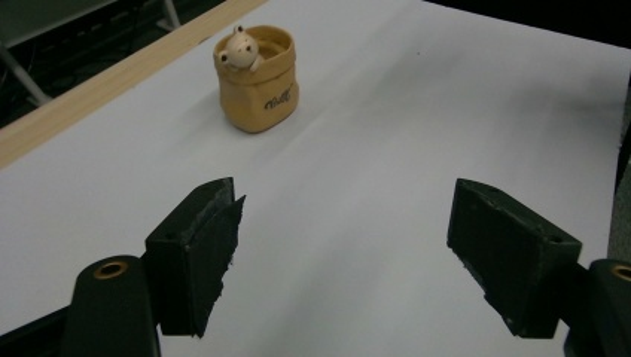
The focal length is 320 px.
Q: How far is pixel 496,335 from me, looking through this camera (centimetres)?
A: 22.2 centimetres
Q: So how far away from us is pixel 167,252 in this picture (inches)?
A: 2.6 inches
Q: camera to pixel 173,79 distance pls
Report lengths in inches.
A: 15.8 inches
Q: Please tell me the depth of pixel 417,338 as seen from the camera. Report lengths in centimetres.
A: 22.2 centimetres
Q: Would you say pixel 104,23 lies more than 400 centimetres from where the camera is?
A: No
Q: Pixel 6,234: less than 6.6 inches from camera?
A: No
